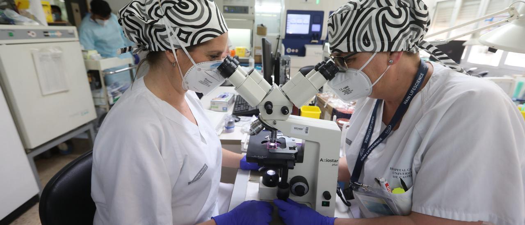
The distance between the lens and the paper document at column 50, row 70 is 1.66 m.
